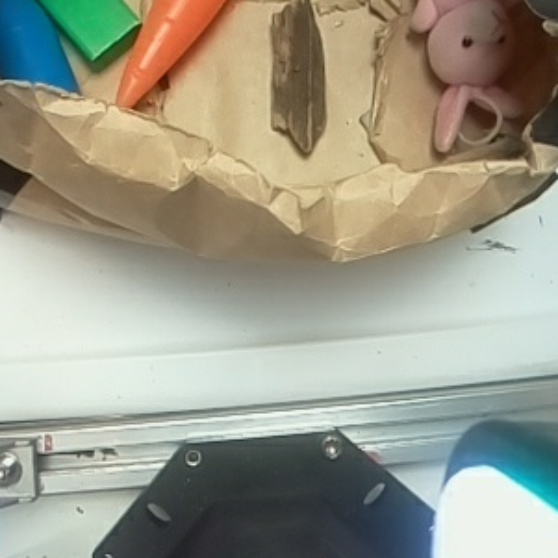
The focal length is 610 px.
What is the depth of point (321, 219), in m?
0.190
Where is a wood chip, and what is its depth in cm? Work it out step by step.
Pixel: (299, 75)
Edges: (271, 76), (325, 76)
Size in the image = 325 - 271 = 54 px
True size ≈ 2.6 cm
Distance from the camera = focal length * true size / size in the image = 610 * 2.6 / 54 = 29.4 cm
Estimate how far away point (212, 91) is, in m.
0.293
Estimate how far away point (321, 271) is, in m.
0.288
